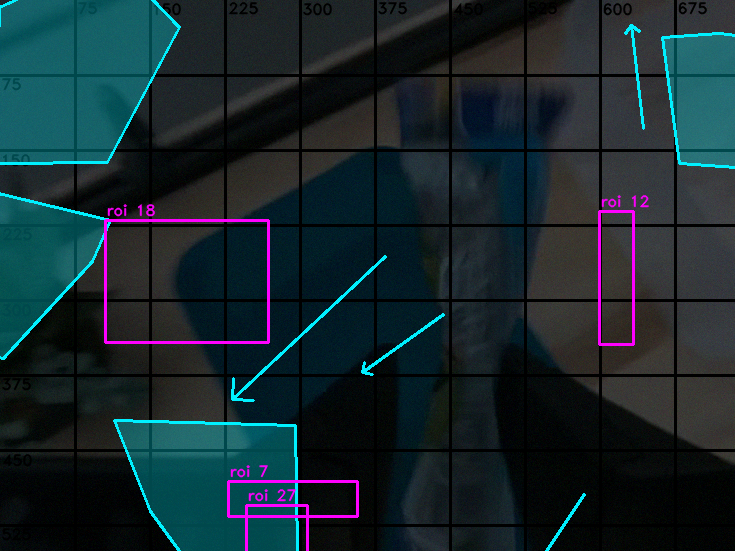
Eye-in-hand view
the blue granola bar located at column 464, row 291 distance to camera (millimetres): 93
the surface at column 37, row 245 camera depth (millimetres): 226
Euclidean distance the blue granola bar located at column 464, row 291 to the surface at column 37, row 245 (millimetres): 210
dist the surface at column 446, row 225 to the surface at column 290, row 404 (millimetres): 186
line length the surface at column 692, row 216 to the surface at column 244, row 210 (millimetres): 271
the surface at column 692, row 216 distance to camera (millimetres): 280
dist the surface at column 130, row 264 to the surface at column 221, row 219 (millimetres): 60
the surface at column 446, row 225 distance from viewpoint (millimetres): 94
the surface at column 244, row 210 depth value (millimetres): 313
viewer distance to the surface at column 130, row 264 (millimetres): 310
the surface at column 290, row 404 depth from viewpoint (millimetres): 255
